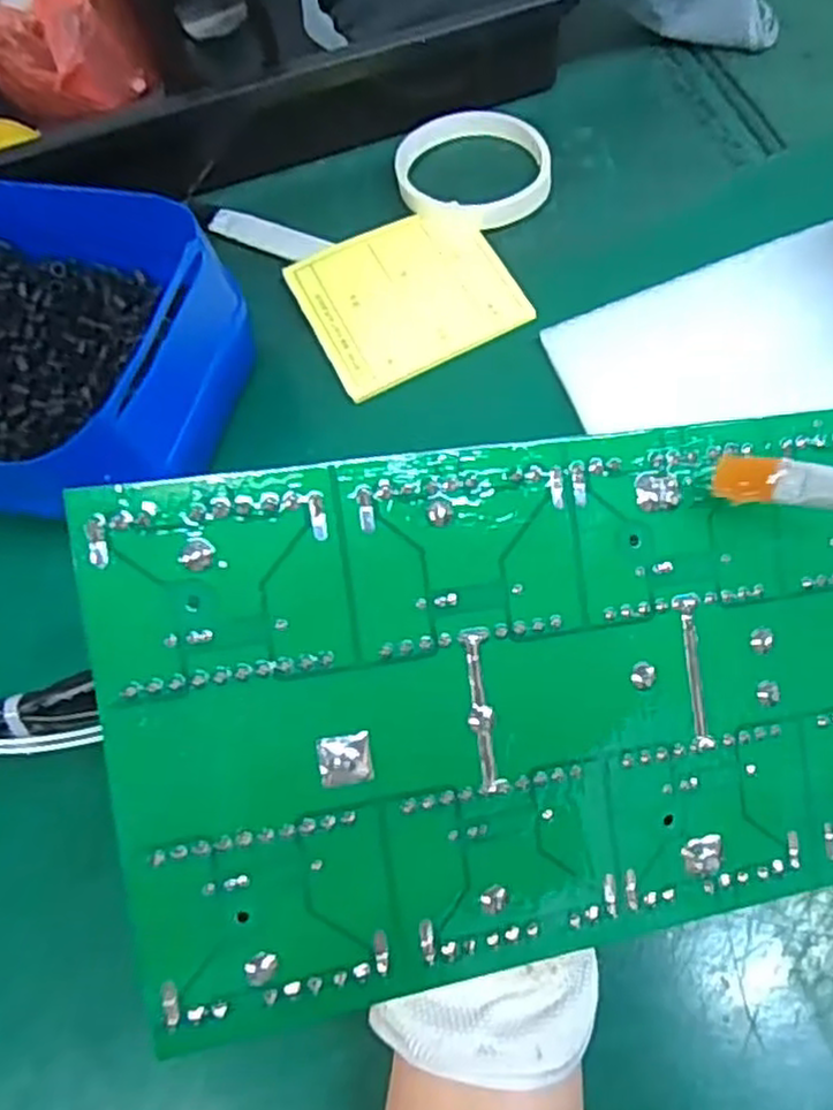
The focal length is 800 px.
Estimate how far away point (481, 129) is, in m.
0.451
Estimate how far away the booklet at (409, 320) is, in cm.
42.7
